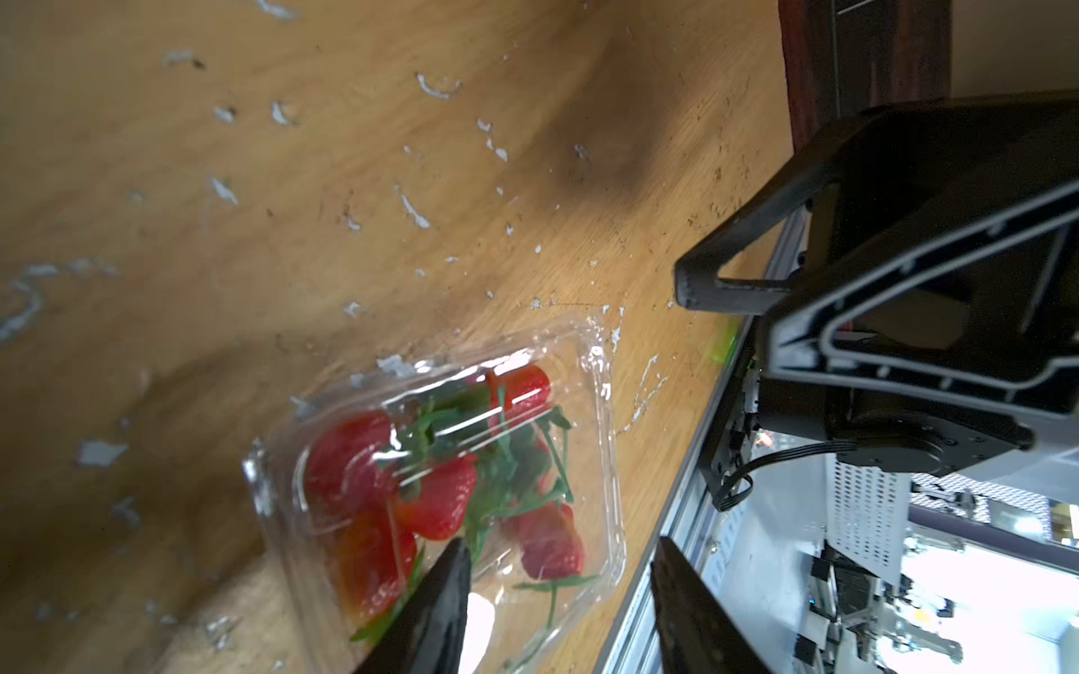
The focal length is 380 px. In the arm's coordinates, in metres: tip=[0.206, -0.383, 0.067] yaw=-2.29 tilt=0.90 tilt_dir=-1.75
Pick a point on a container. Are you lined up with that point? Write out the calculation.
Container: pixel (436, 424)
Spot straight below the gripper: (466, 506)
Offset right in the picture ≈ -0.005 m
Offset up in the picture ≈ 0.024 m
Picture right, in the arm's axes = (cos(yaw), sin(yaw)) = (cos(-2.29), sin(-2.29)) = (-0.659, -0.752)
Picture up, in the arm's axes = (-sin(yaw), cos(yaw)) = (0.752, -0.659)
Move = offset right × picture right + offset up × picture up = -0.005 × (-0.659, -0.752) + 0.024 × (0.752, -0.659) = (0.021, -0.012) m
Goal = tip + move = (0.206, -0.383) + (0.021, -0.012) = (0.227, -0.395) m
Distance to move = √(0.021² + (-0.012)²) = 0.024 m
Lined up (within 0.02 m)? 0.024 ≥ 0.02, so no
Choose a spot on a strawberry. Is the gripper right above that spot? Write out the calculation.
Strawberry: pixel (433, 515)
Spot straight below the gripper: (466, 506)
Offset right in the picture ≈ -0.011 m
Offset up in the picture ≈ 0.001 m
Picture right, in the arm's axes = (cos(yaw), sin(yaw)) = (cos(-2.29), sin(-2.29)) = (-0.659, -0.752)
Picture up, in the arm's axes = (-sin(yaw), cos(yaw)) = (0.752, -0.659)
Move = offset right × picture right + offset up × picture up = -0.011 × (-0.659, -0.752) + 0.001 × (0.752, -0.659) = (0.008, 0.008) m
Goal = tip + move = (0.206, -0.383) + (0.008, 0.008) = (0.214, -0.375) m
Distance to move = √(0.008² + 0.008²) = 0.011 m
Lined up (within 0.02 m)? 0.011 < 0.02, so yes
